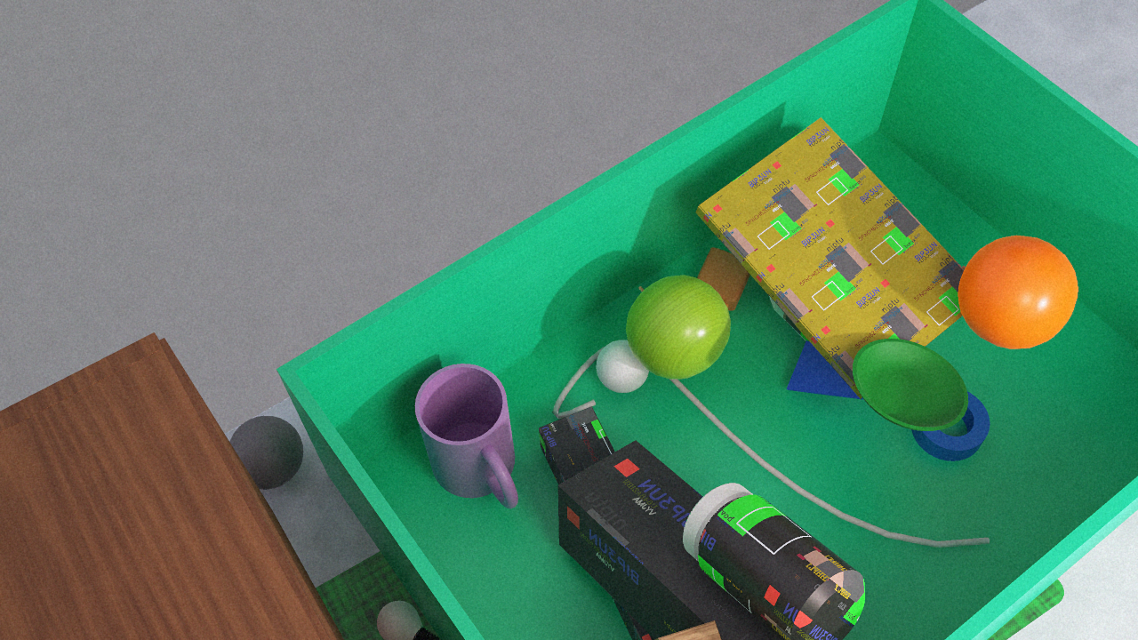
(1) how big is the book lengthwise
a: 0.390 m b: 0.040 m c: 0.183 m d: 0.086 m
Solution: c
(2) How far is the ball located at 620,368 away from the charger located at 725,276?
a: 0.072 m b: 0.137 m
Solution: b
